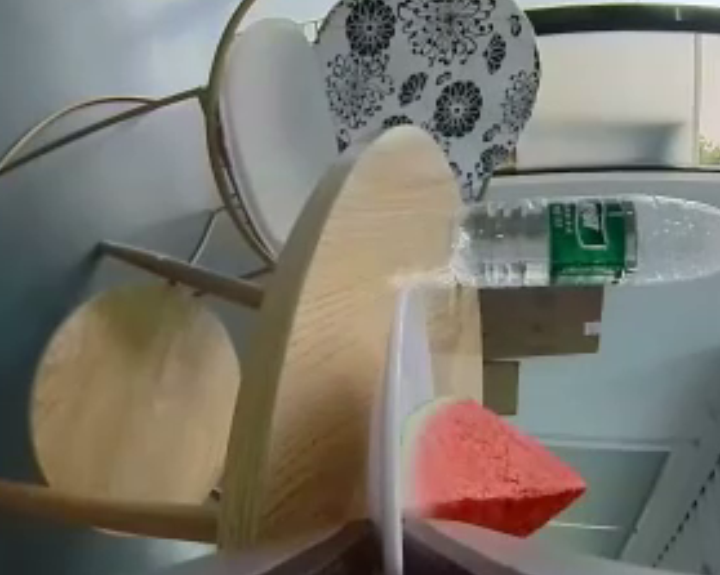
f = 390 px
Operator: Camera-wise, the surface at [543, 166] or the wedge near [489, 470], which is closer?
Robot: The closer one is the wedge near [489, 470].
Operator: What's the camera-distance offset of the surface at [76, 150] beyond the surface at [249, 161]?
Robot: Looks like 19.7 cm.
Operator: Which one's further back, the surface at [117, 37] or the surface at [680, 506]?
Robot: The surface at [680, 506], by depth.
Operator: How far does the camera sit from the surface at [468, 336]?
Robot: It's 44.5 cm away.
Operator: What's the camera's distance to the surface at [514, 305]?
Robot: Depth: 230.0 cm.
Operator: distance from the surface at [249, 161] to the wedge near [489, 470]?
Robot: Best guess: 43.0 cm.
